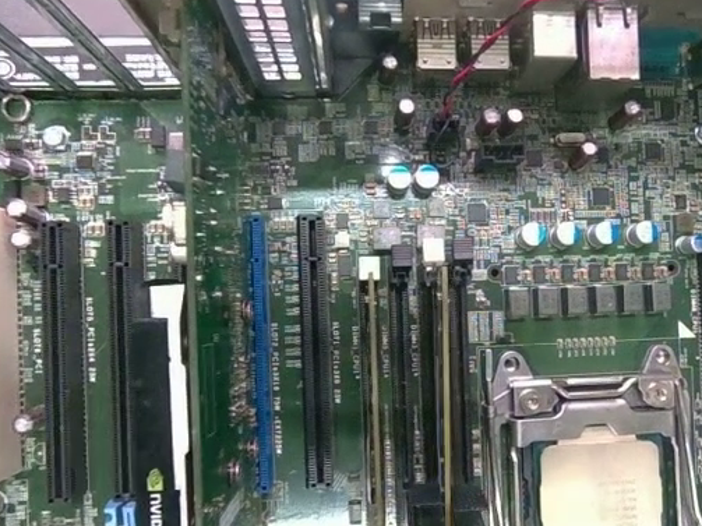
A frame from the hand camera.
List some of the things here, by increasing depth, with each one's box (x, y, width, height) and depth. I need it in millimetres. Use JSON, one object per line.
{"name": "black expansion slot", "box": [39, 220, 49, 281], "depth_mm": 176}
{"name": "black expansion slot", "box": [106, 220, 43, 275], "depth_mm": 176}
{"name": "blue expansion slot", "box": [246, 215, 29, 279], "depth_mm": 182}
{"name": "black expansion slot", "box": [296, 215, 38, 273], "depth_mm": 185}
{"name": "black memory slot", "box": [449, 265, 24, 218], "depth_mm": 187}
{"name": "black memory slot", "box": [357, 282, 25, 222], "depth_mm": 187}
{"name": "black memory slot", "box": [389, 283, 24, 204], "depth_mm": 189}
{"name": "black expansion slot", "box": [389, 244, 31, 278], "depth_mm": 189}
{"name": "black memory slot", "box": [419, 271, 23, 212], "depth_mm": 190}

